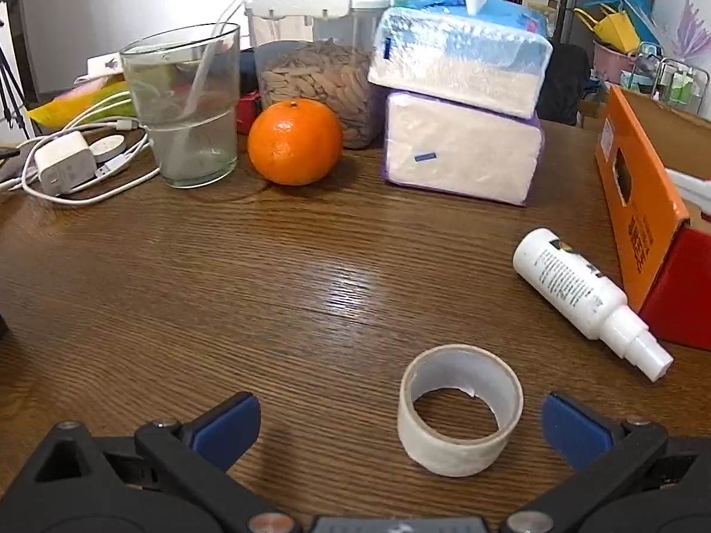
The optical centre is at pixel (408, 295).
1. What is the camera-relative position of the tape roll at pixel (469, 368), in centimetres, with the axes x right, y up, z backward?
(2.7, -3.3, -17.6)
